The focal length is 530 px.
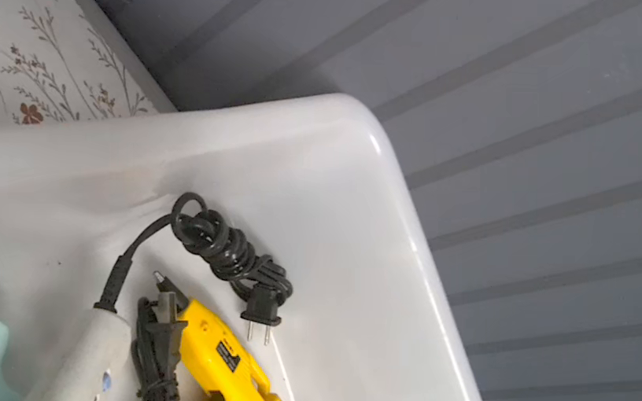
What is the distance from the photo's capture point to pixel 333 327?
393 mm

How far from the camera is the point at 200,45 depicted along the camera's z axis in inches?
15.48

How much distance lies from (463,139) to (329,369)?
0.581 feet

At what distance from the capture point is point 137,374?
0.29 meters

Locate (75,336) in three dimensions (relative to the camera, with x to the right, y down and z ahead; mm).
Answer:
(-116, 61, 229)

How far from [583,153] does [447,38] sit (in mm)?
109

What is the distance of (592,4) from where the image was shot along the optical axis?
330mm

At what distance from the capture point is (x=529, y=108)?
37.2cm

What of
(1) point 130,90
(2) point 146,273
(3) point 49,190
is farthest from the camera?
(1) point 130,90

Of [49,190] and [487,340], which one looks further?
[487,340]

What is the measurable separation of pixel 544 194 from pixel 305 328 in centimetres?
18.1

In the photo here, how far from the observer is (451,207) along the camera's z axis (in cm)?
43.0

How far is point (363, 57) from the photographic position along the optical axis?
0.37 m

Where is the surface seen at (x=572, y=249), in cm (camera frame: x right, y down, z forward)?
(16.6, 3.3, 42.7)

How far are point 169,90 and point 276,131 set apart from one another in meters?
0.19

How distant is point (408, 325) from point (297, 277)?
0.270 feet

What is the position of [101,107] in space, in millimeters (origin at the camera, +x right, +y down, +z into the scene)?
(-147, -59, 332)

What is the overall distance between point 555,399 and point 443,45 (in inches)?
12.65

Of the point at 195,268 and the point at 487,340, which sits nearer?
the point at 195,268

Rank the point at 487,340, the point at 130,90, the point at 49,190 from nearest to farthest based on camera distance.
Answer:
1. the point at 49,190
2. the point at 130,90
3. the point at 487,340

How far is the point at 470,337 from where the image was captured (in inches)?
19.83

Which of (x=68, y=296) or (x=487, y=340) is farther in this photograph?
(x=487, y=340)

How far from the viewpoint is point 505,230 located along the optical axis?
43.1cm
